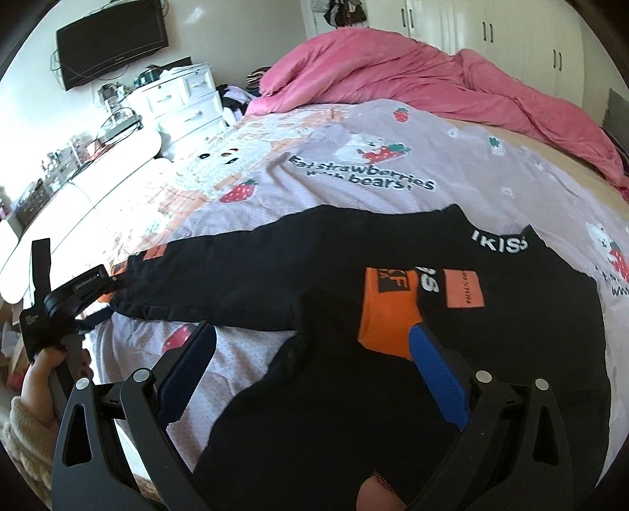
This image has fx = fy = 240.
What's the range from the camera to point (x=497, y=216)? Use a full sentence. In camera coordinates, point (x=497, y=216) has a depth of 279 millimetres.
How far back from the lens is point (x=318, y=441)? Use a full sentence. From the viewpoint of this photo, point (x=318, y=441) is 133 millimetres away.
Distance from camera to point (x=392, y=364) minus distance to point (x=171, y=354): what is it? Use a full sentence. Compared with point (x=171, y=354), point (x=392, y=364) is farther from the lens by 93 millimetres.
What distance is point (x=244, y=201) from the camera at? Use a full sentence. From where the picture was taken, point (x=244, y=201) is about 353 millimetres away.
What depth would a depth sensor at the camera report for point (x=453, y=293)? Use a full sentence. From the lens, point (x=453, y=293) is about 211 millimetres away.
